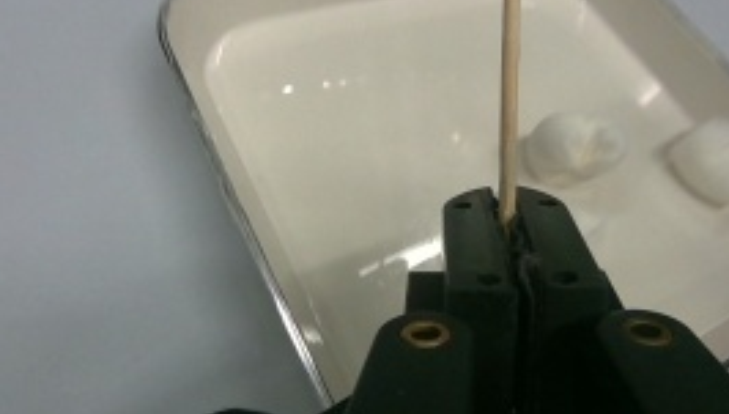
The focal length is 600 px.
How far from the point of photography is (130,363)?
0.126 meters

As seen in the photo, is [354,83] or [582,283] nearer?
[582,283]

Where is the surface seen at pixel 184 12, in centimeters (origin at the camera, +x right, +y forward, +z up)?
(-4.5, 16.0, 5.0)

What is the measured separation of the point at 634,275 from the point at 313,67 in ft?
0.345

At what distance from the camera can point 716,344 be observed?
5.32 inches

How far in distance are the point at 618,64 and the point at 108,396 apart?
6.79 inches

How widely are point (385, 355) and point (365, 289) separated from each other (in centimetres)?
6.8

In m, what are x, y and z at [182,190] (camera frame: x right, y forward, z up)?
(-0.043, 0.149, 0.004)

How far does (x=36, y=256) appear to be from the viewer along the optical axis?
136 millimetres

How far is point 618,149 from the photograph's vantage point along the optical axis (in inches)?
6.50

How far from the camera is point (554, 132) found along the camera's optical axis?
157mm

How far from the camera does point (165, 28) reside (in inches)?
5.91

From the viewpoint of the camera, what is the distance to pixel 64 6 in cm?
17.8

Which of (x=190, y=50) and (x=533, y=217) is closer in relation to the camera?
(x=533, y=217)

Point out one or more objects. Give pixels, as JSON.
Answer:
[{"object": "thin wooden skewer", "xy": [508, 42]}]

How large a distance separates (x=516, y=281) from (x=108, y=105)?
0.122 metres

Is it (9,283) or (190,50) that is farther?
(190,50)

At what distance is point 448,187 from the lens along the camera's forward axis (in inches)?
6.12
